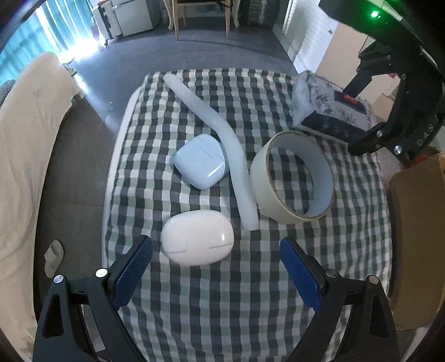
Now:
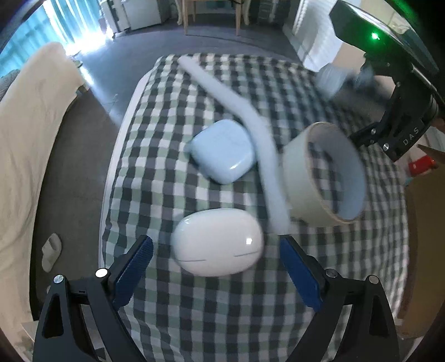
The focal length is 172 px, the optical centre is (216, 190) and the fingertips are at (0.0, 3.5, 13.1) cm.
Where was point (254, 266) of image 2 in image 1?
[229, 258]
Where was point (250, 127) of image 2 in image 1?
[223, 140]
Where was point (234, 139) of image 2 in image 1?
[210, 150]
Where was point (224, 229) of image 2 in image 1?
[201, 226]
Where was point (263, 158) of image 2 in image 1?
[233, 166]
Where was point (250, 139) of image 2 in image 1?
[224, 150]
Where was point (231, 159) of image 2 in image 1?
[208, 168]
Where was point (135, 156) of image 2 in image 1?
[129, 168]
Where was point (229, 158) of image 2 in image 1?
[207, 167]
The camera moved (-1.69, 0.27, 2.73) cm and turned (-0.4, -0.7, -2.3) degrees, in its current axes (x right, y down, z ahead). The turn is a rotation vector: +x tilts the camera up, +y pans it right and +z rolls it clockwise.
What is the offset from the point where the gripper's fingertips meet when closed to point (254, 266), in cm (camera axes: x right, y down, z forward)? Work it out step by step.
Same point in image 1: (229, 258)
Lens distortion: too large to triangulate
Depth ≈ 11.7 cm
Right of the camera ≈ 2.8 cm
Down from the camera ≈ 5.7 cm
Offset = (right, down, depth) − fingertips = (2.8, 5.7, 11.7) − (0.0, 3.5, 13.1) = (2.8, 2.2, -1.4) cm
Between the fingers? maybe
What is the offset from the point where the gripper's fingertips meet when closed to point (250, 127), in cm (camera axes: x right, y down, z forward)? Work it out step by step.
Same point in image 1: (223, 140)
Lens distortion: too large to triangulate
Depth ≈ 12.8 cm
Right of the camera ≈ 2.7 cm
Down from the camera ≈ -5.0 cm
Offset = (right, down, depth) − fingertips = (2.7, -5.0, 12.8) − (0.0, 3.5, 13.1) = (2.7, -8.5, -0.3) cm
Between the fingers? no
